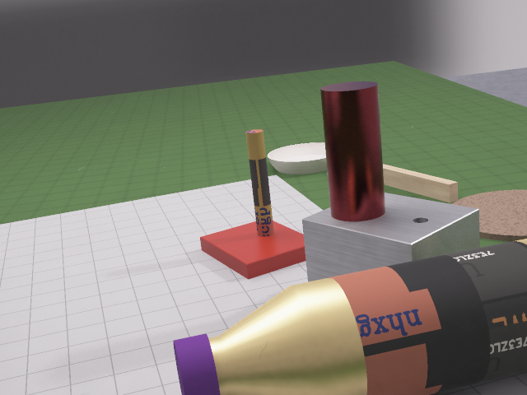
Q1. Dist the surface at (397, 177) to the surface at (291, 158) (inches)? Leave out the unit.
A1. 6

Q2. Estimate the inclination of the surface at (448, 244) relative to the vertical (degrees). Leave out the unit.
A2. 0

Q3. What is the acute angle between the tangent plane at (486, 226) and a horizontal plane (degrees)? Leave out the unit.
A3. 0

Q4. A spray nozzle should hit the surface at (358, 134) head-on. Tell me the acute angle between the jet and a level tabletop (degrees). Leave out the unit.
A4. 0

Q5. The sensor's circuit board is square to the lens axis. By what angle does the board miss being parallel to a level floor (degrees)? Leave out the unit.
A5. 73

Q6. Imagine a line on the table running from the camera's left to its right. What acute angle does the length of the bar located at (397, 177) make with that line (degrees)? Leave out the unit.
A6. 59

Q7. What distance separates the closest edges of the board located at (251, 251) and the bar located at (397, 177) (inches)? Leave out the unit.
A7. 5

